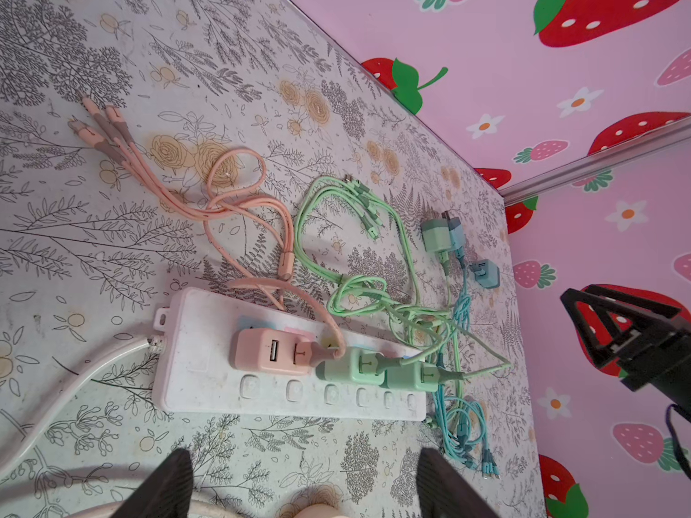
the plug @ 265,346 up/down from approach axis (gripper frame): Down: 3 cm.
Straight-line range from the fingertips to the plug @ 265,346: 10 cm.
